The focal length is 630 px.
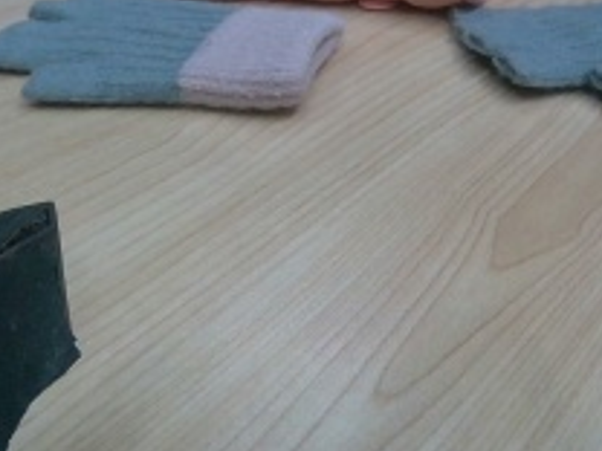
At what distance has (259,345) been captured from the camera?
0.163m

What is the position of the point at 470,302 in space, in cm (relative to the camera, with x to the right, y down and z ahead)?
(4.7, 2.1, 17.4)

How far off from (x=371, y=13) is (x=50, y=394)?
26.4 cm

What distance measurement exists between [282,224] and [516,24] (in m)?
0.182

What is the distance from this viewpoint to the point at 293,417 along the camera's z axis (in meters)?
0.146

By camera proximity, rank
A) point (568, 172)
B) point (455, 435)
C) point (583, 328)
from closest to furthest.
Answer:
1. point (455, 435)
2. point (583, 328)
3. point (568, 172)

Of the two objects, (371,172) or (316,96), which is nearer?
(371,172)

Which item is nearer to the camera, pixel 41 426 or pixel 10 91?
pixel 41 426

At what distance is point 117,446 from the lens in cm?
14.1

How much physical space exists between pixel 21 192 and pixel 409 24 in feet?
0.694

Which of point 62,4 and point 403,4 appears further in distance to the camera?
point 403,4

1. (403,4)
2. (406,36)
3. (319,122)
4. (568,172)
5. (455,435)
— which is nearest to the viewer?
(455,435)

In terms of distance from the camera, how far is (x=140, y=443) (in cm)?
14.1

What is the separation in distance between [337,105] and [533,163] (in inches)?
3.23

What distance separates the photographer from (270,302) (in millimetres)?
175

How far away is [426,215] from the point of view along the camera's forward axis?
20.5cm

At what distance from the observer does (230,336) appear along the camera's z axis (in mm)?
165

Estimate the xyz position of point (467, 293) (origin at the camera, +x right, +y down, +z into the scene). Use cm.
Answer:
(4.7, 1.9, 17.7)

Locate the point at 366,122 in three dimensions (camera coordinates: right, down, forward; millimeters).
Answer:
(26, -41, 250)

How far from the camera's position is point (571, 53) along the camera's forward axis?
0.278 metres

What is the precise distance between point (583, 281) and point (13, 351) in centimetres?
15.5

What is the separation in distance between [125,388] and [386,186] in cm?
11.0

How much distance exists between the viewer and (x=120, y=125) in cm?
24.8
